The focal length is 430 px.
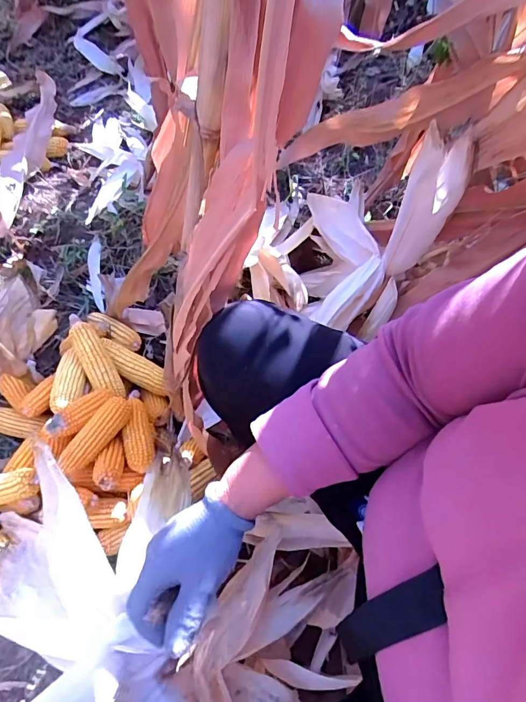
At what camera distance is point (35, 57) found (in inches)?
56.28

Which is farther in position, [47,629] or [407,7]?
[407,7]

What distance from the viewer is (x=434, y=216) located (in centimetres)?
60.5

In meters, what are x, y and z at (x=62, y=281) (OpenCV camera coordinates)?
(-0.455, -0.158, 0.974)

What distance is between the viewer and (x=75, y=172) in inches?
46.62

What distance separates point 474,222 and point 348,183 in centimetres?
66.3

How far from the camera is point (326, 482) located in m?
0.385

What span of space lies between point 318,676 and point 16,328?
2.625 ft

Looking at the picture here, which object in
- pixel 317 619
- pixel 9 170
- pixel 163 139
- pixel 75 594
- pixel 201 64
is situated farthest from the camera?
pixel 9 170

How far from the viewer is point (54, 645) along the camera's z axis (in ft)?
1.362

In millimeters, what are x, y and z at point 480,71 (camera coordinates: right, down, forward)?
(320, -411, 632)

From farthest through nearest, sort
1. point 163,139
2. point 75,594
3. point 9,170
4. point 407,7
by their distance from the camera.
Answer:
point 407,7 → point 9,170 → point 163,139 → point 75,594

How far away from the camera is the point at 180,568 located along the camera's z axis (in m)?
0.364

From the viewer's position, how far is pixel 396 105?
0.782m

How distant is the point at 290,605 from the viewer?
62.3 centimetres

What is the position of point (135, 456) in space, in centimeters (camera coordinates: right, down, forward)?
(-21.5, 17.8, 72.1)

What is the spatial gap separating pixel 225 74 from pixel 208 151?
0.068 meters

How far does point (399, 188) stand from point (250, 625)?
0.925 metres

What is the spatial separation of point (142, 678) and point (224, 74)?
1.708 feet

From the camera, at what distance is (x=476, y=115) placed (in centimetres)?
73.6

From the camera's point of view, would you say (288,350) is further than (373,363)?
Yes

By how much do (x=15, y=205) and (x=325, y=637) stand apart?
112.4cm
